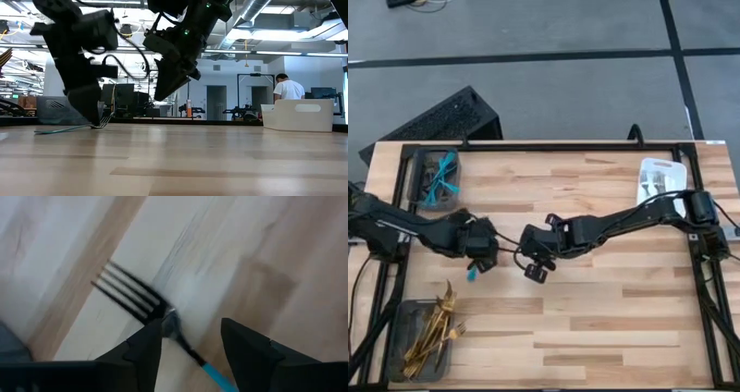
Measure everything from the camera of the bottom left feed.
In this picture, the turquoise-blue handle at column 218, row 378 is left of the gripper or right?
right
